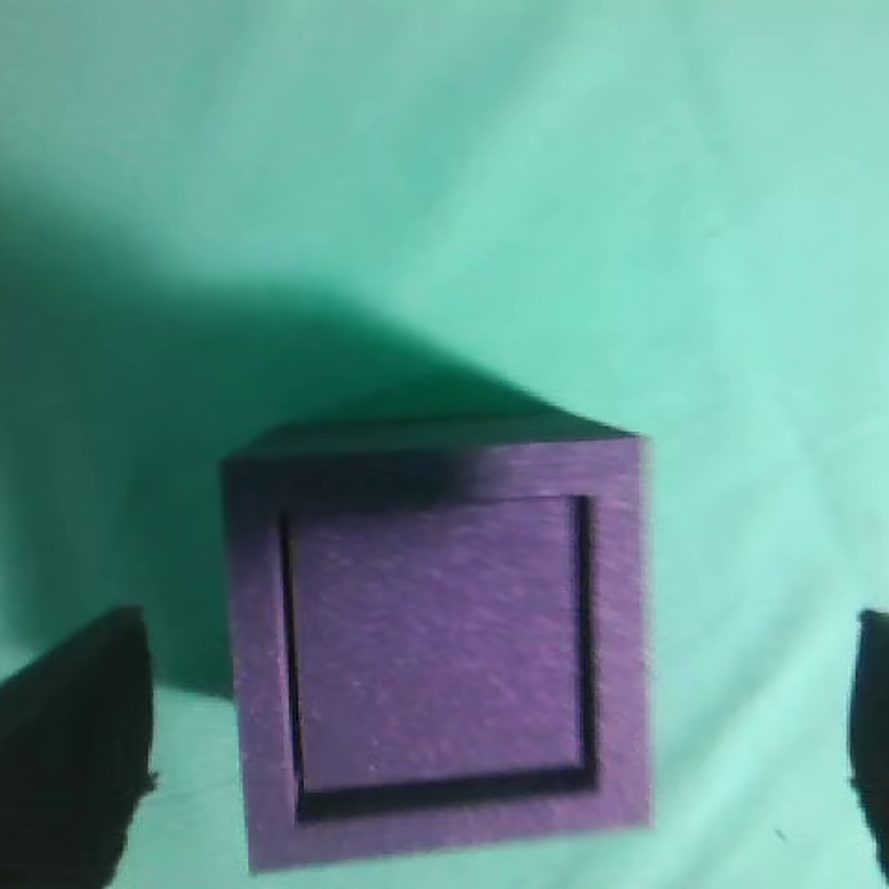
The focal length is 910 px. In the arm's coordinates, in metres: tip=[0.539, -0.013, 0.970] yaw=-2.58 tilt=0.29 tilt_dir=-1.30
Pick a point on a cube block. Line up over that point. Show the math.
Cube block: pixel (434, 639)
Spot straight below the gripper: (464, 494)
Error right in the picture ≈ -0.006 m
Error up in the picture ≈ -0.029 m
Picture right, in the arm's axes = (cos(yaw), sin(yaw)) = (cos(-2.58), sin(-2.58)) = (-0.846, -0.533)
Picture up, in the arm's axes = (-sin(yaw), cos(yaw)) = (0.533, -0.846)
Move = error right × picture right + error up × picture up = -0.006 × (-0.846, -0.533) + (-0.029) × (0.533, -0.846) = (-0.010, 0.028) m
Target = tip + move = (0.539, -0.013) + (-0.010, 0.028) = (0.529, 0.015) m
Length of the move = √((-0.010)² + 0.028²) = 0.030 m
Lined up before the move (within 0.02 m)? 0.030 ≥ 0.02, so no
